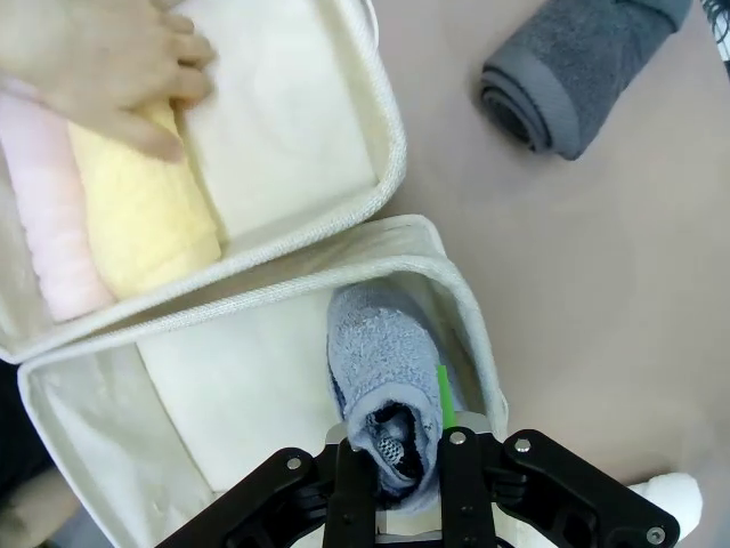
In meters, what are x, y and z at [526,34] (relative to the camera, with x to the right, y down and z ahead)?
(0.097, -0.144, 0.202)

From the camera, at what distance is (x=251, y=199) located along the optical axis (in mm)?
290

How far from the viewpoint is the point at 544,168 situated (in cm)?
27.4

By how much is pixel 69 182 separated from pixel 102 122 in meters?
0.058

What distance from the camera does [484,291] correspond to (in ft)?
0.982

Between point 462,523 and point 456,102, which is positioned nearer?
point 462,523

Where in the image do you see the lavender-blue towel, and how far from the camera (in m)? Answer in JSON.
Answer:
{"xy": [382, 355], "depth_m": 0.126}

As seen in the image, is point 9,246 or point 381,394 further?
point 9,246

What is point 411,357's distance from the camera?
0.125 metres

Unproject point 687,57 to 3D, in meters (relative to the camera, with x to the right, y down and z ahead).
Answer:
(0.280, -0.190, 0.238)

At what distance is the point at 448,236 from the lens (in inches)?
11.45

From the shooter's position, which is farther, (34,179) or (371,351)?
(34,179)

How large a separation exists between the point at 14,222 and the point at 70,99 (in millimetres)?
120

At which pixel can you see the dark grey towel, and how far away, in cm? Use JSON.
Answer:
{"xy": [576, 69], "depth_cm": 18.9}

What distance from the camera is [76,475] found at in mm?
217

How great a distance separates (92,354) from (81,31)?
0.736 feet

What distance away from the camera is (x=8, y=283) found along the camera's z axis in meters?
0.212

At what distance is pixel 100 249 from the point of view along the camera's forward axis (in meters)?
0.227

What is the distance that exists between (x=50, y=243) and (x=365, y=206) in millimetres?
228

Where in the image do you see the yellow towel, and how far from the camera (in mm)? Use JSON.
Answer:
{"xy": [143, 218], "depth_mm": 223}

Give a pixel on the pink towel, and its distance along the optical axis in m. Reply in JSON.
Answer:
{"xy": [51, 228], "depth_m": 0.225}
